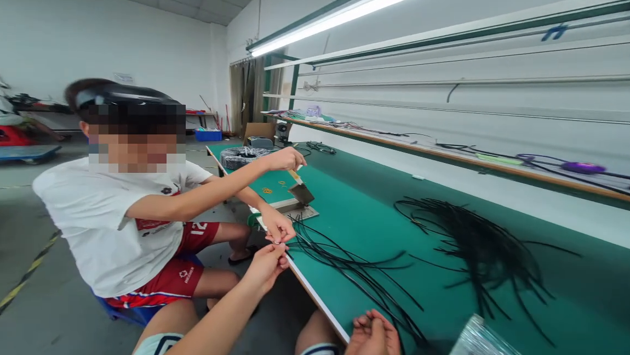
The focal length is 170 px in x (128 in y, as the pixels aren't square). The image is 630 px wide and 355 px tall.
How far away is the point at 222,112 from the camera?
14.613ft

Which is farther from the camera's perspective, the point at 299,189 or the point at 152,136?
the point at 299,189

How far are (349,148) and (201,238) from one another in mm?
1699

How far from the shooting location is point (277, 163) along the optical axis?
17.25 inches

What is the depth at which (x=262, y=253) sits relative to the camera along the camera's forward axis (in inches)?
14.93

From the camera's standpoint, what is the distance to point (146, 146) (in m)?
0.365

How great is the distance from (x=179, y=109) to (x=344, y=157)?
1.414 m

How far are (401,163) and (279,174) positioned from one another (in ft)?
4.172

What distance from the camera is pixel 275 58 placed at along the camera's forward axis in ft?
7.200

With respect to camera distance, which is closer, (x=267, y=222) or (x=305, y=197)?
(x=267, y=222)

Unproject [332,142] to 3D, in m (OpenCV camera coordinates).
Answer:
(0.193, -0.545, 2.062)

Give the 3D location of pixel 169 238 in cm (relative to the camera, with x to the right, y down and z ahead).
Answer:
(-61.6, 35.1, 63.4)

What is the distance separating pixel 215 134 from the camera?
172.46 inches

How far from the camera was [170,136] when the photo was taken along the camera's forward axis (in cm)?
40.4

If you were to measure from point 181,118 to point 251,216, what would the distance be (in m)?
0.493

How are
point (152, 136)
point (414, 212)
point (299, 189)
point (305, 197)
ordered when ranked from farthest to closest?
1. point (414, 212)
2. point (305, 197)
3. point (299, 189)
4. point (152, 136)

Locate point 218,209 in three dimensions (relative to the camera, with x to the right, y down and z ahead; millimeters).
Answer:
(-1040, 462, 1703)

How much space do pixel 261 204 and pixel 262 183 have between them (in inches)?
14.78

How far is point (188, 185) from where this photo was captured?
2.009ft

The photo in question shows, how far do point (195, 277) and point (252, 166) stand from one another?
2.110 ft

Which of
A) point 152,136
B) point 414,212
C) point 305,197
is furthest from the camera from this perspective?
point 414,212

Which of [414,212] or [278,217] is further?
[414,212]

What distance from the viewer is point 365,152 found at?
6.181ft
